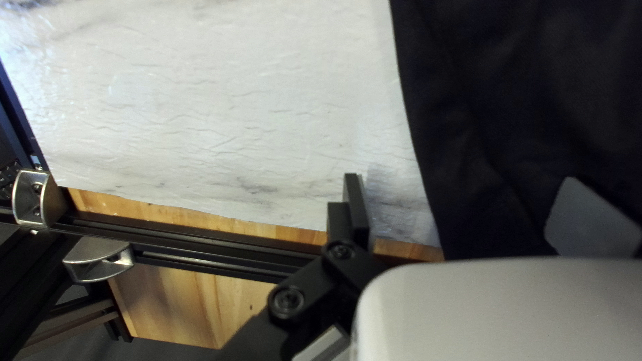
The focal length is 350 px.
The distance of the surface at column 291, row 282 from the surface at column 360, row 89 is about 89 millimetres.
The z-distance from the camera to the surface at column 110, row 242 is 214 millimetres.
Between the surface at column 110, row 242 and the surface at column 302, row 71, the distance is 159 millimetres.
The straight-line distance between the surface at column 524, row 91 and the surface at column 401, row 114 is 49 millimetres.
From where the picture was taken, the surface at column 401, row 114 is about 157 millimetres away.
